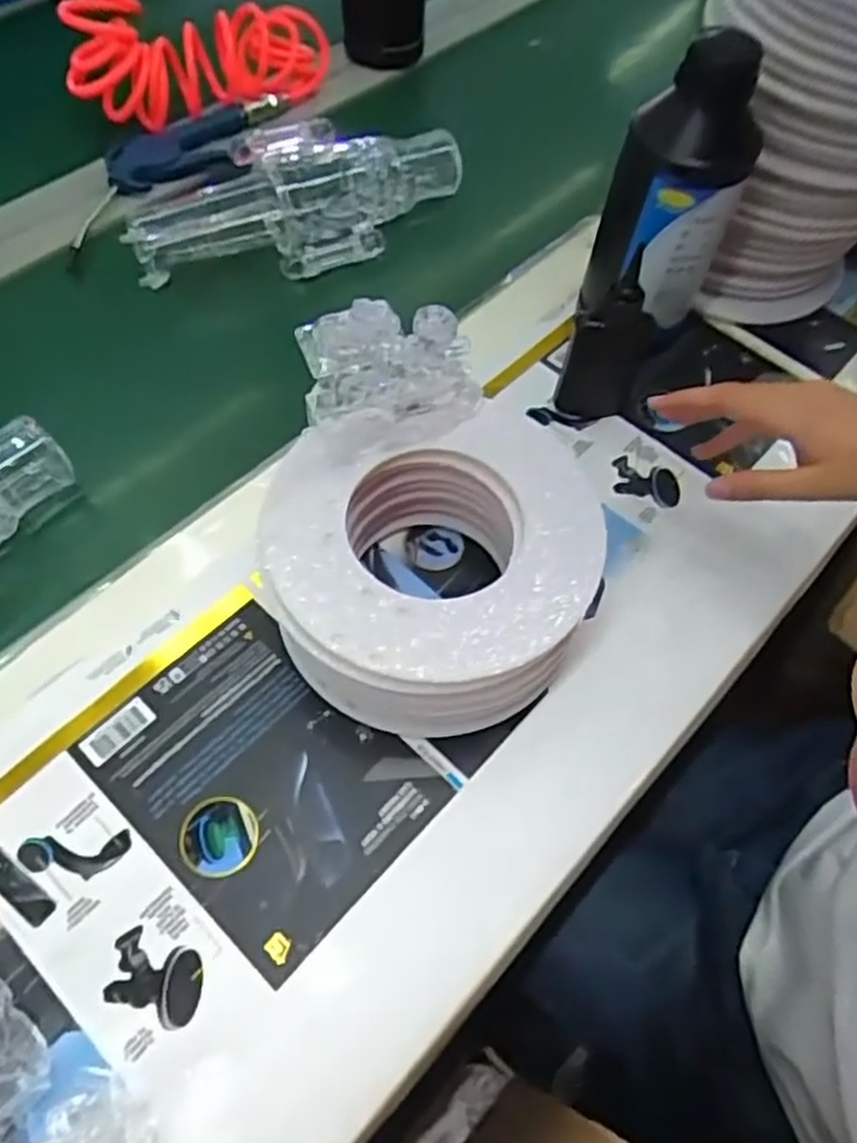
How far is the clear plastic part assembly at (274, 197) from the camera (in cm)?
66.1
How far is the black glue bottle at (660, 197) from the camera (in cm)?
53.9
